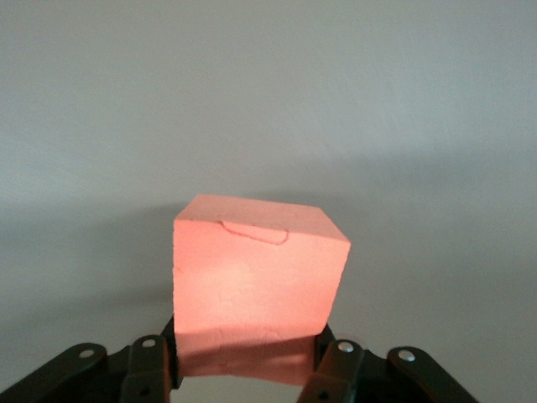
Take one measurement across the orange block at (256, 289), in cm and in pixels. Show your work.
True span ≈ 5.9 cm
Endpoints: (173, 283), (335, 295)
Span in the image = √((335 − 173)² + (295 − 283)²) = 162 px
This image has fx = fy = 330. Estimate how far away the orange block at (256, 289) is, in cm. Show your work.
Depth = focal length × true span ÷ span in the image = 330 × 5.9 ÷ 162 = 12.0 cm
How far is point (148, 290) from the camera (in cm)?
22.1
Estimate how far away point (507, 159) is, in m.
0.250
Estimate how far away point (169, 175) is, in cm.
21.5
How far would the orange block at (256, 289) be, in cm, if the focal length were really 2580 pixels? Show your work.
Depth = focal length × true span ÷ span in the image = 2580 × 5.9 ÷ 162 = 94.0 cm
